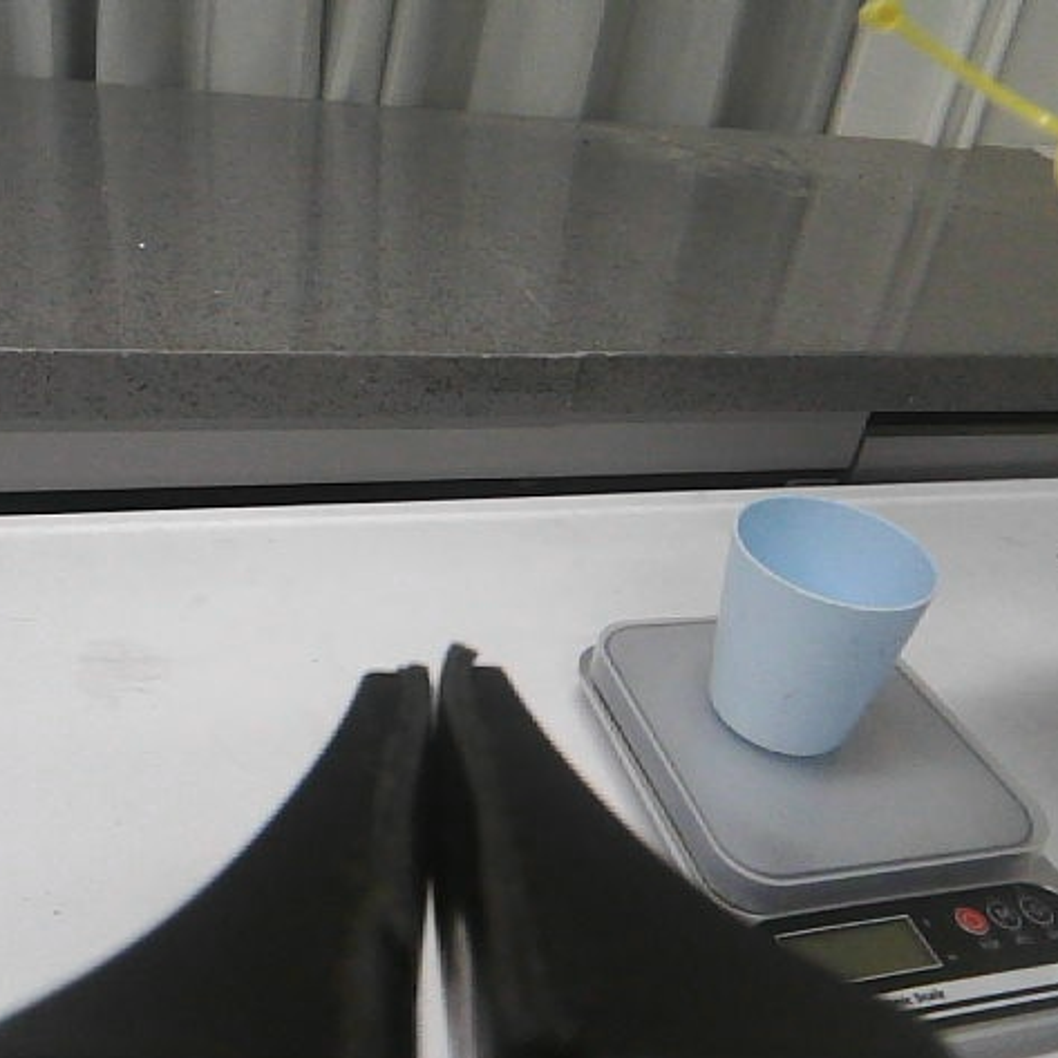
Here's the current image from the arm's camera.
3D dist the cup near <799, 636> to the scale near <884, 855>: 0.085 m
depth reading for the cup: 0.399 m
the scale depth estimate: 0.401 m
the cup real-world length: 0.102 m
